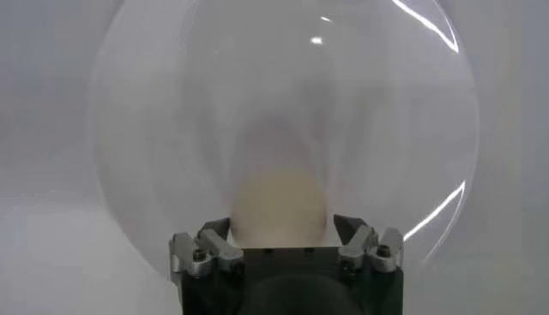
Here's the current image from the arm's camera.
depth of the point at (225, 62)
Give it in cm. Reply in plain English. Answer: In camera coordinates, the point at (225, 62) has a depth of 24 cm.
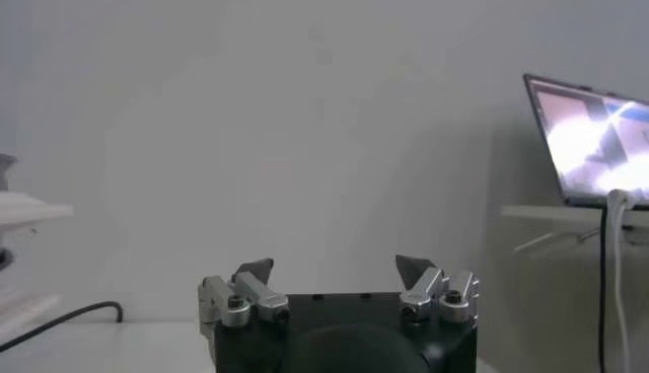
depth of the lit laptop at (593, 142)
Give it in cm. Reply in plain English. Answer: In camera coordinates, the lit laptop at (593, 142) has a depth of 62 cm.
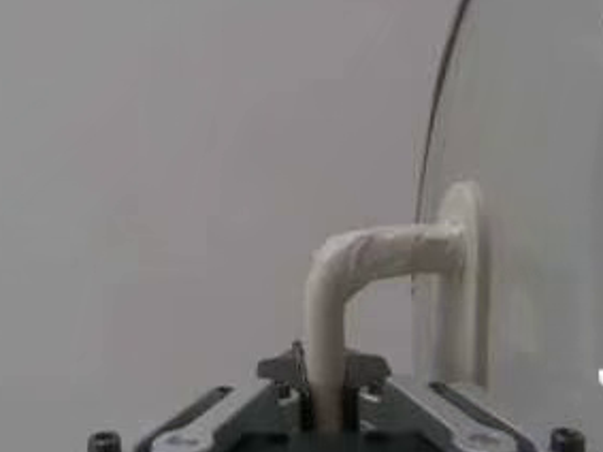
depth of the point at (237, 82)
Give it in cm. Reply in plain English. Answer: In camera coordinates, the point at (237, 82) has a depth of 59 cm.
